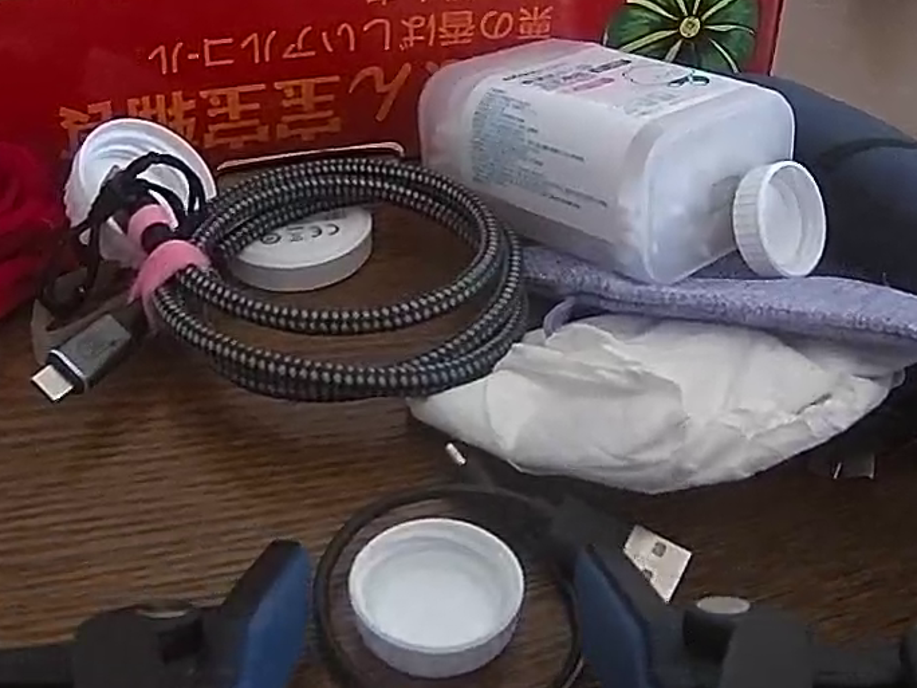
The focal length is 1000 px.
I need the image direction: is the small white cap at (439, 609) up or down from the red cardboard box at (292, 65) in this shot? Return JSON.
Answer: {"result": "down"}
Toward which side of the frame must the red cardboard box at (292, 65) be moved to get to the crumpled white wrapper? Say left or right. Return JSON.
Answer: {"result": "right"}
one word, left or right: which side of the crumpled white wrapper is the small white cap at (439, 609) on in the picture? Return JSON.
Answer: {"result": "left"}
